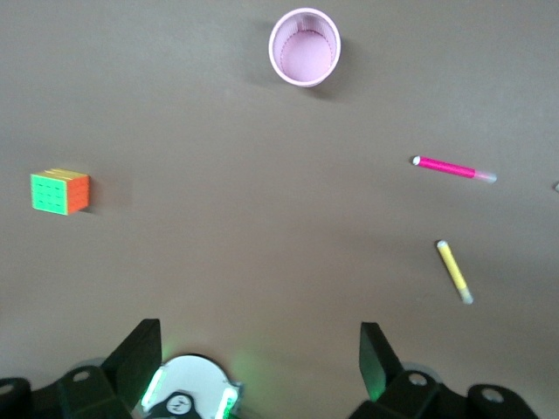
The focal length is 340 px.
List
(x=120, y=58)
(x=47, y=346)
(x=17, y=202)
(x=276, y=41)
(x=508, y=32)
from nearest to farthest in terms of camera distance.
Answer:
1. (x=276, y=41)
2. (x=508, y=32)
3. (x=120, y=58)
4. (x=17, y=202)
5. (x=47, y=346)

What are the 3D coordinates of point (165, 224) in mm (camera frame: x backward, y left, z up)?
(-614, 212, -21)

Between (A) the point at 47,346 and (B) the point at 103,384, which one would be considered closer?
(B) the point at 103,384

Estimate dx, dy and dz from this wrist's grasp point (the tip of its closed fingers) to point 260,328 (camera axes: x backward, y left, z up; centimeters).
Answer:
(-49.8, 3.2, -16.4)

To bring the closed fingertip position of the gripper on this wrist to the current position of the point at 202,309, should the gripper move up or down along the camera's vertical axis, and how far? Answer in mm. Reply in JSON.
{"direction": "down", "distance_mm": 126}

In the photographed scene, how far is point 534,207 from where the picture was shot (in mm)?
550

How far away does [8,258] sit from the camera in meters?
0.663

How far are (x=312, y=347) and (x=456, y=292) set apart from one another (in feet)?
0.947

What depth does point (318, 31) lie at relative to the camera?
1.609 feet

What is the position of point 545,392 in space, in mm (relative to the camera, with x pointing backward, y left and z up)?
(-649, -507, -345)

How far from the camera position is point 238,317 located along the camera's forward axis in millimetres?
659

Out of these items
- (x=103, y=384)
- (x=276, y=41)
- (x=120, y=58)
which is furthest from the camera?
(x=120, y=58)

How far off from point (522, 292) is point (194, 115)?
0.647 m

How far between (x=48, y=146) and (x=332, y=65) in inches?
19.90

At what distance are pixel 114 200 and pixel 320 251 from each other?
1.250 ft

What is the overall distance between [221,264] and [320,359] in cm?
27.6

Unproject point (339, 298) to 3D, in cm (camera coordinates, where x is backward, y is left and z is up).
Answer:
(-62.9, -10.6, -15.9)

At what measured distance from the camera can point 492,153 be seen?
0.531m

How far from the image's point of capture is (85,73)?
54.7 centimetres

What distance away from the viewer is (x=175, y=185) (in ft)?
1.937

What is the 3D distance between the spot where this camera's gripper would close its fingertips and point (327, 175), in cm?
42.7

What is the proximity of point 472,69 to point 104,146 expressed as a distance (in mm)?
604

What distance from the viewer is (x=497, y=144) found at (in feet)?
1.728

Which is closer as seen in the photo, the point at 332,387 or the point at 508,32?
the point at 508,32

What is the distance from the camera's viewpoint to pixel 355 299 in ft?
2.056

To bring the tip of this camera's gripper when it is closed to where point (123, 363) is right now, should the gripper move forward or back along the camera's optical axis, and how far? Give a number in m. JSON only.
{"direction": "back", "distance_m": 0.049}

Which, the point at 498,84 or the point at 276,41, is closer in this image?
the point at 276,41
